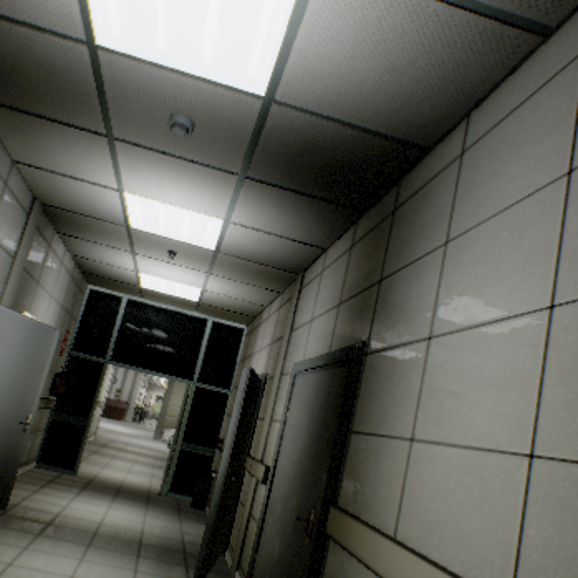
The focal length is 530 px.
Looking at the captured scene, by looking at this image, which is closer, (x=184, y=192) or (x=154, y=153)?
(x=154, y=153)

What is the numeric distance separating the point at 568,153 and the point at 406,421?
4.31 ft

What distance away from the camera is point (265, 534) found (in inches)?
174

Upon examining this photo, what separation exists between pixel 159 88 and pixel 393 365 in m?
2.09

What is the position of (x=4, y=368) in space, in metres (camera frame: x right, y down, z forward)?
(-2.80, 0.79, 4.93)

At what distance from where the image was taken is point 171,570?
15.9 ft

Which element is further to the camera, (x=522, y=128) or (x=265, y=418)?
(x=265, y=418)

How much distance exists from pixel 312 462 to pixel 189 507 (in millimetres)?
5490

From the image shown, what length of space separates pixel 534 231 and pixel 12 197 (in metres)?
4.54

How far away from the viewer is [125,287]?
8.88 meters

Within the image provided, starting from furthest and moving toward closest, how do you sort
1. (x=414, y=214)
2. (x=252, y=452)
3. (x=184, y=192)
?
(x=252, y=452)
(x=184, y=192)
(x=414, y=214)

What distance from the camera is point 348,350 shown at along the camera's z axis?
3.63 meters

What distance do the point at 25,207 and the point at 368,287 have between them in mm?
3690

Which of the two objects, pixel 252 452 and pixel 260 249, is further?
pixel 252 452

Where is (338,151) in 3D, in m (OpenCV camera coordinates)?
(0.30, -0.85, 3.45)

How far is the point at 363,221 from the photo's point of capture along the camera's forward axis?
14.0 feet

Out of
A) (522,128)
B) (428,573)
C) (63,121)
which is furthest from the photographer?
(63,121)

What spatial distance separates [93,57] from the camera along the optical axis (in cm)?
302

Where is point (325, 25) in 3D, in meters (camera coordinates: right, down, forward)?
(0.15, -1.16, 2.47)

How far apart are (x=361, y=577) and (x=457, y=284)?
1477mm

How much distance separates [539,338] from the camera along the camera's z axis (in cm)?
182

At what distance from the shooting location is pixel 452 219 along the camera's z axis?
2.72 m

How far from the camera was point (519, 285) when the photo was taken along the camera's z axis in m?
2.02
